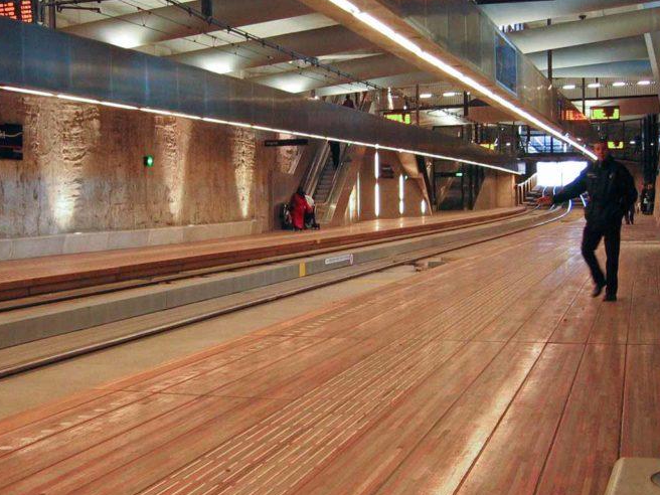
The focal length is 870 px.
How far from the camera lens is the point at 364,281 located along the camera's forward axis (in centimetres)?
1417

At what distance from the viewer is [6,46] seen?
10.6 m

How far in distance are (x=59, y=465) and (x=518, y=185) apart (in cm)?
5864

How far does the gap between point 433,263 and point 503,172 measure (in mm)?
43946

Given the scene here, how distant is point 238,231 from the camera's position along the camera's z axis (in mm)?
23013

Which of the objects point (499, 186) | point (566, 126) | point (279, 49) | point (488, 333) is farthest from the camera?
point (499, 186)

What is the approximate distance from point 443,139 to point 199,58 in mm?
12276

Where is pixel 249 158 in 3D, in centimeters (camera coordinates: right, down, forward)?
(-226, -249, 2409)

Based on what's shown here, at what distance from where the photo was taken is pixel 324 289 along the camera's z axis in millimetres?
13186

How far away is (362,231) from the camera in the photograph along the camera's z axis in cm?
2332

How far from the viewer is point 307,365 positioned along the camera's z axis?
18.5 feet

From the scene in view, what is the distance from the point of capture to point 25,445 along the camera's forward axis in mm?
3767

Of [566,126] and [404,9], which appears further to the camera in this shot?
[566,126]

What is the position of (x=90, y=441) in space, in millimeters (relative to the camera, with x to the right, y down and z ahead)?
(-1070, 864, 3847)

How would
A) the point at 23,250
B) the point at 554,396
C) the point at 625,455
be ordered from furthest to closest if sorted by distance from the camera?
the point at 23,250, the point at 554,396, the point at 625,455

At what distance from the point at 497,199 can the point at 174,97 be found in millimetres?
44986

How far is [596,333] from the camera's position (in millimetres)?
6689

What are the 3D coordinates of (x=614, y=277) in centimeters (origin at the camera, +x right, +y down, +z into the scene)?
(275, 28, 868)

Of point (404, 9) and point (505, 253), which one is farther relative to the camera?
point (505, 253)

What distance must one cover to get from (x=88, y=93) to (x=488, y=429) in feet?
32.3

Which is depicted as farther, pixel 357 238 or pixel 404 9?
pixel 357 238

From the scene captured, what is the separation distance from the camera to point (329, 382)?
16.7 feet

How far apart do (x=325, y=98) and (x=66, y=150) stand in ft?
57.9
